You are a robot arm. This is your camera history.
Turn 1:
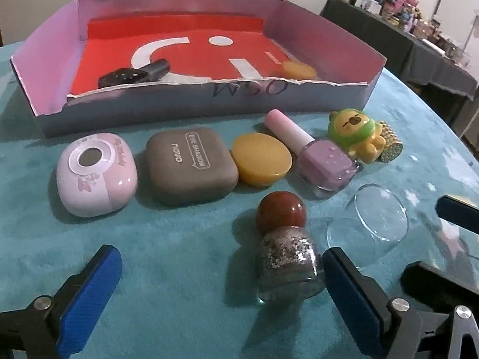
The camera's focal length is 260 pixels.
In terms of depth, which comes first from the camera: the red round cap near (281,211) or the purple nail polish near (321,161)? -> the red round cap
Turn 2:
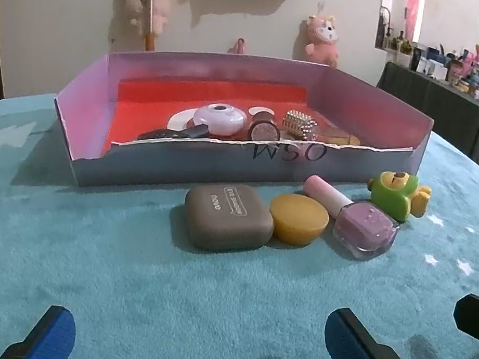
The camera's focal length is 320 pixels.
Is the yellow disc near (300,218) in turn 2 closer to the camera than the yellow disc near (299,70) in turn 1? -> yes
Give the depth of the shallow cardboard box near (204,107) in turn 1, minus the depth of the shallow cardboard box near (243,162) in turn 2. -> -4.0 cm
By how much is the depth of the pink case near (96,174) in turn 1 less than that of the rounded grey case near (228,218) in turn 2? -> 5.7 cm
